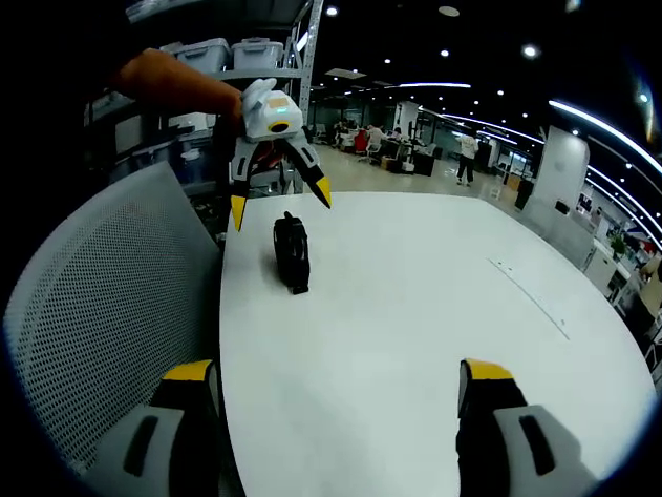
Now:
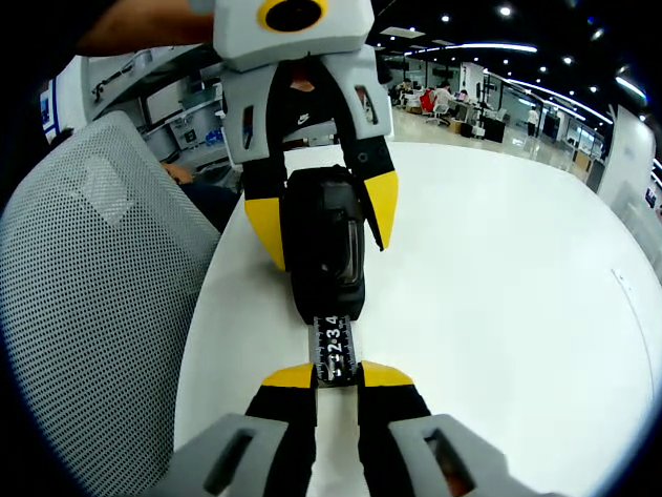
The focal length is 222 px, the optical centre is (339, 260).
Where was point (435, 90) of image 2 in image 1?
[369, 130]
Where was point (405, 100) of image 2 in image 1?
[340, 139]
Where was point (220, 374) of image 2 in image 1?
[245, 313]
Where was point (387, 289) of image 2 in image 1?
[320, 273]
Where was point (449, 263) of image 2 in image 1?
[352, 262]
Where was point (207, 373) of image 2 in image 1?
[237, 314]
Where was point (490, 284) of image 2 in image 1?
[374, 270]
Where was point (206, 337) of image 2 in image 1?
[232, 300]
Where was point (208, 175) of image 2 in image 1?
hidden
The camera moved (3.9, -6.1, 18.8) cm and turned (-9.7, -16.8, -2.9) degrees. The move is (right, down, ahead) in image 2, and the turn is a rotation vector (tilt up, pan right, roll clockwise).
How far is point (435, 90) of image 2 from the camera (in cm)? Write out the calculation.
Match in image 1: (369, 130)
Lens distortion: too large to triangulate
Depth ≈ 344.3 cm
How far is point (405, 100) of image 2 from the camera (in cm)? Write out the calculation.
Match in image 1: (340, 139)
Lens distortion: too large to triangulate
Depth ≈ 430.6 cm
